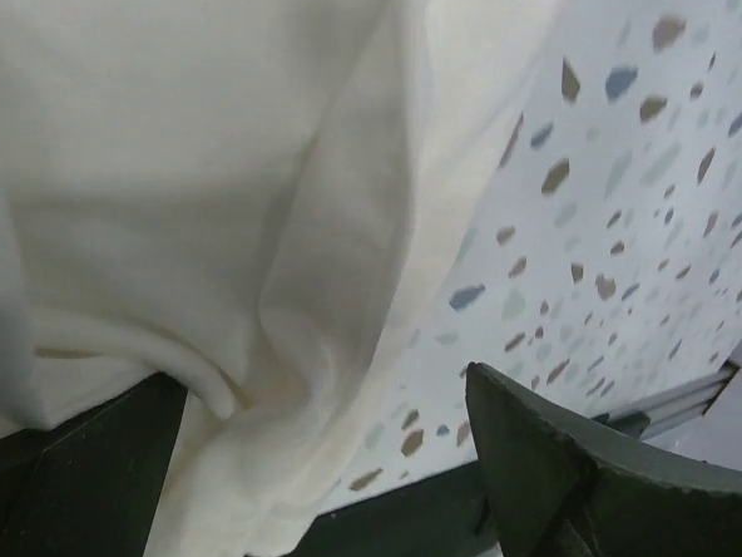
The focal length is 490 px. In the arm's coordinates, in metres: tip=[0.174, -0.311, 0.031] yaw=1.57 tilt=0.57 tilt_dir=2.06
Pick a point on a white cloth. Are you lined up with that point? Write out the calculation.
White cloth: pixel (217, 187)
Where the gripper would land: (320, 370)
Error right in the image ≈ -0.018 m
Error up in the image ≈ 0.054 m
Image right, in the arm's axes = (cos(yaw), sin(yaw)) = (cos(1.57), sin(1.57)) = (0.001, 1.000)
Image up, in the arm's axes = (-sin(yaw), cos(yaw)) = (-1.000, 0.001)
Move = error right × image right + error up × image up = -0.018 × (0.001, 1.000) + 0.054 × (-1.000, 0.001) = (-0.054, -0.018) m
Goal = tip + move = (0.174, -0.311) + (-0.054, -0.018) = (0.120, -0.329) m
Distance to move = √((-0.054)² + (-0.018)²) = 0.057 m
Lined up (within 0.02 m)? 0.057 ≥ 0.02, so no
